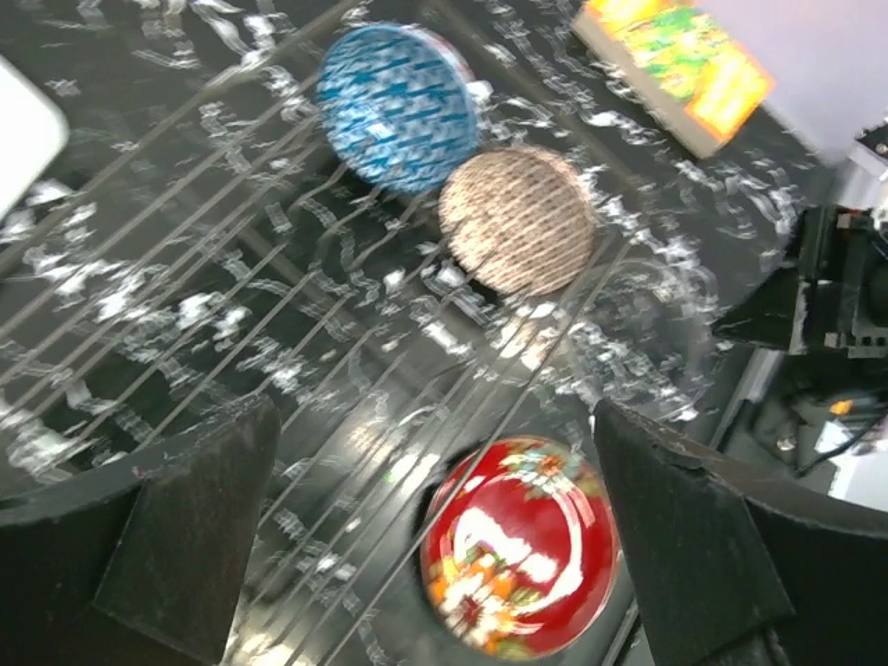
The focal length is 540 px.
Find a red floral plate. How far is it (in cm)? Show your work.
Location: (519, 554)
Endpoints: (464, 640), (591, 468)
Span in pixels = √((591 - 464)² + (640 - 468)²) = 214 px
Real span ≈ 16.0 cm
Depth = focal length · real span / span in pixels = 540 · 16.0 / 214 = 40.4 cm
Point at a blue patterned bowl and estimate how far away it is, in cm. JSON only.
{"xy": [398, 121], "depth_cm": 38.2}
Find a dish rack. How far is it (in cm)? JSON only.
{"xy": [183, 285], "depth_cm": 39.6}
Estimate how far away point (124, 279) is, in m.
0.385
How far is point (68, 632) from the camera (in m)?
0.067
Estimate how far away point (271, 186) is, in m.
0.431
